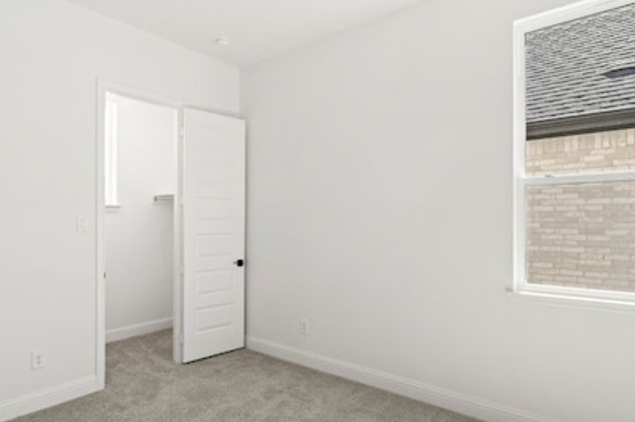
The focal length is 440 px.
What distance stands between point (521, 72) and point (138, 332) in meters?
4.39

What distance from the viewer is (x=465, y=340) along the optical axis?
3035 millimetres

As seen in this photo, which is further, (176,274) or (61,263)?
(176,274)

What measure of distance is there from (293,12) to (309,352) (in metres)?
2.83

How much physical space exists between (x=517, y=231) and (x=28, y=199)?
3.22 meters

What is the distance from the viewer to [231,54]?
415cm

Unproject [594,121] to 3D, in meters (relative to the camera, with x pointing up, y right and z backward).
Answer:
(0.52, 1.60, -2.70)

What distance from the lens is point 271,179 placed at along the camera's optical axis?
425 cm

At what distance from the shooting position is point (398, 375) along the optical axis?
3355 mm

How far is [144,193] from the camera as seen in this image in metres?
4.95

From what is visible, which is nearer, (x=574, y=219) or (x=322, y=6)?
(x=574, y=219)

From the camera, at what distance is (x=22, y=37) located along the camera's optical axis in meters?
2.87

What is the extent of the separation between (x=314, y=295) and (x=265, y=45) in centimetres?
229

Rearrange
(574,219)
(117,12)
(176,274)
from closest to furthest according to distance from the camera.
(574,219), (117,12), (176,274)

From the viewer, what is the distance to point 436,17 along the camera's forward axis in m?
3.22

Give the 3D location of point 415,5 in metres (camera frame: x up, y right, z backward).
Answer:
(1.50, 0.70, -3.33)

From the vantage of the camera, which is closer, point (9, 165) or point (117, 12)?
point (9, 165)

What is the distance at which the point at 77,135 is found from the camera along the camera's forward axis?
10.3 ft

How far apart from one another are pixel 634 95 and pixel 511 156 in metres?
0.67

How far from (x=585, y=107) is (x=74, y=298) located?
362 cm

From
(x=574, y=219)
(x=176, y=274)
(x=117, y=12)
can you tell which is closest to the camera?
(x=574, y=219)

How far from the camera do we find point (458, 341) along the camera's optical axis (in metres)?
3.07

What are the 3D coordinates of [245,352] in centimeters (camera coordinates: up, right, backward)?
(-140, -72, -426)
